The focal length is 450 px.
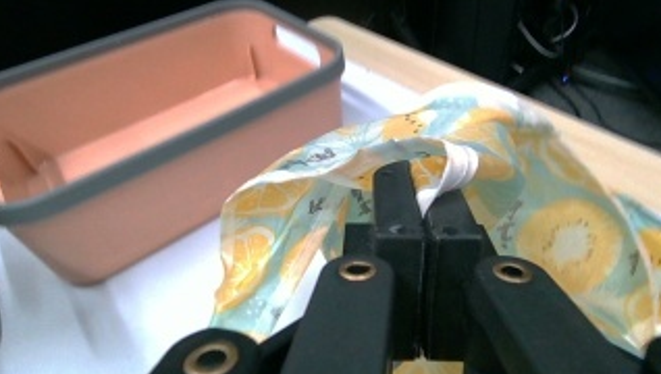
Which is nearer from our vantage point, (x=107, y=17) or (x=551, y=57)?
(x=107, y=17)

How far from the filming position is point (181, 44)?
44.7 centimetres

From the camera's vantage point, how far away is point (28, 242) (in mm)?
288

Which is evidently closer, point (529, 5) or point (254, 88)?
point (254, 88)

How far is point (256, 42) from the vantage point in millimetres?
467

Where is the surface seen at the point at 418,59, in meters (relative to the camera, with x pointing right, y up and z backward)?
(0.101, 0.146, -0.505)

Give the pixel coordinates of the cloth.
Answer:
(535, 217)

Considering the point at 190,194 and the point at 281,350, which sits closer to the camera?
the point at 281,350

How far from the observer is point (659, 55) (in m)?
1.14

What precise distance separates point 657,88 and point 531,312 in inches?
58.04

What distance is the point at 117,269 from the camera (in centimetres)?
32.9

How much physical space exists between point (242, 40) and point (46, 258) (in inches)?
10.86

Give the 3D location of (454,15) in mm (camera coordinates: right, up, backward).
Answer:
(370, 513, -1301)

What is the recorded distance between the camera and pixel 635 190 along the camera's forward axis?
325 mm

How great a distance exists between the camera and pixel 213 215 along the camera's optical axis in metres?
0.35

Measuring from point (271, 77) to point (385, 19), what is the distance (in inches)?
35.03

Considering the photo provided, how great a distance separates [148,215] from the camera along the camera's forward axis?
0.32 metres

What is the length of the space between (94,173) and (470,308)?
10.28 inches
